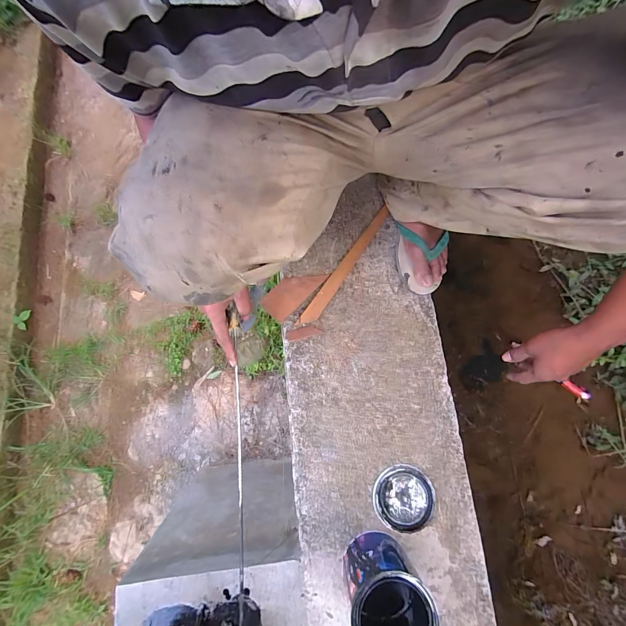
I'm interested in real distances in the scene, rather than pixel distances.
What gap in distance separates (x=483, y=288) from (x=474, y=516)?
111.0cm

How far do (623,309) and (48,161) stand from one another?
2148mm

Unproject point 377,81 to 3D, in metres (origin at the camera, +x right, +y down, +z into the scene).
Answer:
(0.049, -0.177, 0.242)

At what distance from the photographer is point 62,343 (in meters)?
1.227

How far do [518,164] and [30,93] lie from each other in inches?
89.09

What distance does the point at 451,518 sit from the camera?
538 mm

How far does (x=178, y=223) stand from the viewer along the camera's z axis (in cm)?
23.4

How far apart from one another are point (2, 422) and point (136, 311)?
60.3 cm

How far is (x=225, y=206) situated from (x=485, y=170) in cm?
27.8

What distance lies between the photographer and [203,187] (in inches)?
9.60

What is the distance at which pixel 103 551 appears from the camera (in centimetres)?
107.1

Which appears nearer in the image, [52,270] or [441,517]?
[441,517]

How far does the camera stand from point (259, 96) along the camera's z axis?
278 millimetres

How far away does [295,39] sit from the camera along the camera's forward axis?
8.25 inches

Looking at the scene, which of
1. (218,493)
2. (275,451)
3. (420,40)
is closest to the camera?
(420,40)

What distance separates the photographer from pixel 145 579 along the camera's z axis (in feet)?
1.737

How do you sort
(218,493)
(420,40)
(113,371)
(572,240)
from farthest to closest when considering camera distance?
(113,371) → (218,493) → (572,240) → (420,40)

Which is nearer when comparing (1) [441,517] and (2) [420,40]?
(2) [420,40]

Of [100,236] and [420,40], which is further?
[100,236]

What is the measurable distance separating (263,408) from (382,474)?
0.680 metres

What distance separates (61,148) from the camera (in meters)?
1.476

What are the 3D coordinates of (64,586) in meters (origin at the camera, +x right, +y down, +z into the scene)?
(-0.813, 0.894, 1.040)

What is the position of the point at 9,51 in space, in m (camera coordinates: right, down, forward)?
(-1.549, -1.337, 1.623)
